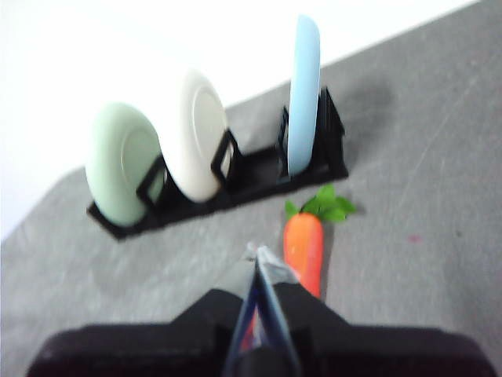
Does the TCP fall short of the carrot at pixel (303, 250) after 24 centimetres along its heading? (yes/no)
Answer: no
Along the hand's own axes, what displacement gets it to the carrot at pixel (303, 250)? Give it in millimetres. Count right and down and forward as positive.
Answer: [+46, +111, +186]
